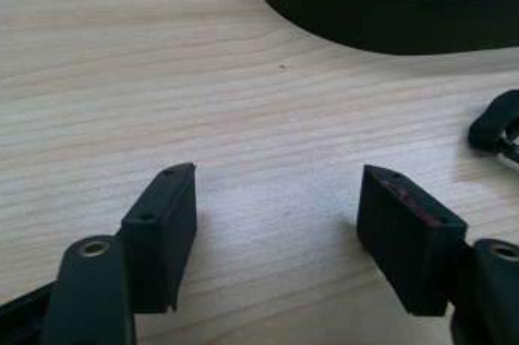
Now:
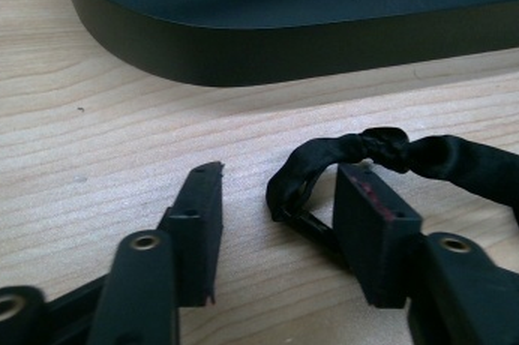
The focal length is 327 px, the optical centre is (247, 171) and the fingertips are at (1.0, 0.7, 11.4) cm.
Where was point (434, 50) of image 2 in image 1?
out of view
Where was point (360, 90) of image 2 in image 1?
out of view
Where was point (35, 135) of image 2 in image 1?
[249, 85]
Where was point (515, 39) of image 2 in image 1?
out of view
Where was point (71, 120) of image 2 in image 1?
[276, 75]
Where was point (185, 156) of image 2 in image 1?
[382, 107]
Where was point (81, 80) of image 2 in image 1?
[277, 45]
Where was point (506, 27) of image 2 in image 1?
out of view
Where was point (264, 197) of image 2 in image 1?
[459, 142]
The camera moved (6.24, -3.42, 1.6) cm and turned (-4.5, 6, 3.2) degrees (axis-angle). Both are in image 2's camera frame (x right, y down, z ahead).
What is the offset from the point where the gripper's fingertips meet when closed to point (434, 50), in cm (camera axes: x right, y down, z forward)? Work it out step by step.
In image 1: out of view, so can't triangulate
Depth ≈ 14.4 cm
Right of the camera = (x - centre x) × depth / focal length = (434 - 247) × 14.4 / 327 = 8.2 cm
Down from the camera = (y - centre y) × depth / focal length = (50 - 171) × 14.4 / 327 = -5.3 cm
Offset = (right, down, depth) - fingertips = (8.2, -5.3, 14.4) - (1.0, 0.7, 11.4) = (7.2, -6.0, 3.0) cm
Would closing now pinch that exact spot? no
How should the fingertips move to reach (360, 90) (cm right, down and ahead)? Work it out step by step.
In image 1: out of view, so can't triangulate
Depth ≈ 14.1 cm
Right of the camera = (x - centre x) × depth / focal length = (360 - 247) × 14.1 / 327 = 4.9 cm
Down from the camera = (y - centre y) × depth / focal length = (90 - 171) × 14.1 / 327 = -3.5 cm
Offset = (right, down, depth) - fingertips = (4.9, -3.5, 14.1) - (1.0, 0.7, 11.4) = (3.9, -4.2, 2.7) cm
Would closing now pinch that exact spot? no
